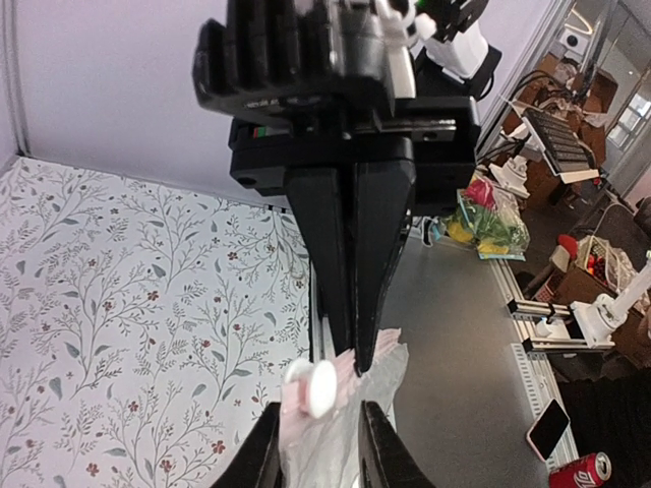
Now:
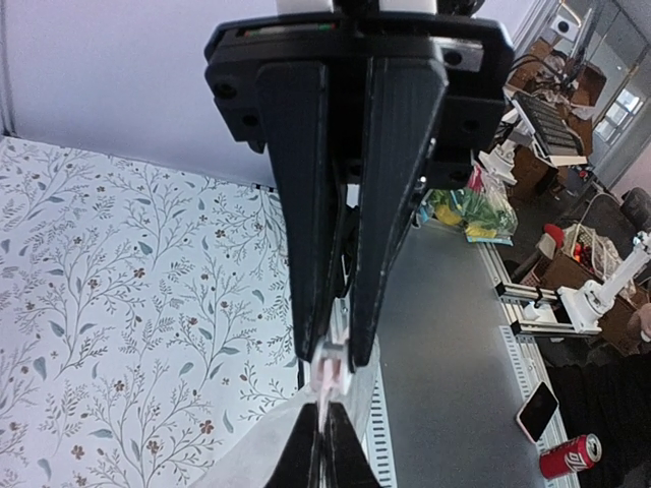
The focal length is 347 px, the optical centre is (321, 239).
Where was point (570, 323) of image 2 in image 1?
[582, 339]
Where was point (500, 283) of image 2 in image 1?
[513, 300]
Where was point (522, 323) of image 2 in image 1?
[534, 341]
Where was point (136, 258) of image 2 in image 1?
[150, 281]
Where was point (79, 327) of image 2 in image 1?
[94, 349]
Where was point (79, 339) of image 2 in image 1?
[94, 360]
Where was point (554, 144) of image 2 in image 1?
[565, 161]
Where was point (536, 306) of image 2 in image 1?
[548, 322]
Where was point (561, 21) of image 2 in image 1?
[570, 35]
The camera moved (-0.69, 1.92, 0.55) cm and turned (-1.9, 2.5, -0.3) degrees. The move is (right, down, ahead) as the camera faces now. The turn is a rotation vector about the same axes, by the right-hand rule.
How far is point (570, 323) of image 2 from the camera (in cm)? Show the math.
In image 1: (582, 339)
Lens distortion: too large to triangulate
Depth ≈ 78.4 cm
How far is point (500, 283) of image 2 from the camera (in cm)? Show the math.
In image 1: (513, 300)
Lens distortion: too large to triangulate
Depth ≈ 77.0 cm
